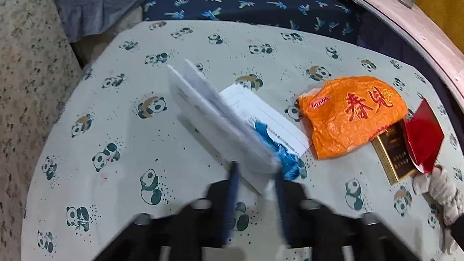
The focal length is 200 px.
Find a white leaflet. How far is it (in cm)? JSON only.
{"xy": [271, 115], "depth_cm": 20.9}
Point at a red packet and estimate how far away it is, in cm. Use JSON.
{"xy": [422, 138], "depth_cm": 17.8}
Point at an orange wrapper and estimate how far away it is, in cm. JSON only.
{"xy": [351, 115], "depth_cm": 18.4}
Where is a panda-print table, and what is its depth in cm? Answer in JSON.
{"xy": [125, 106], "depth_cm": 19.5}
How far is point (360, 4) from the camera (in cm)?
51.1
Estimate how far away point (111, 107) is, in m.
0.192
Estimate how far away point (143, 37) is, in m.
0.283
